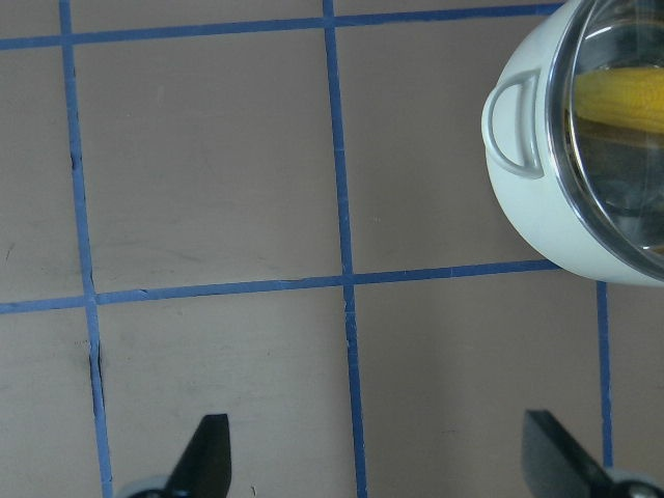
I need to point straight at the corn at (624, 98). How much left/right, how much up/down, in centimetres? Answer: 20.5 to the right, 15.0 up
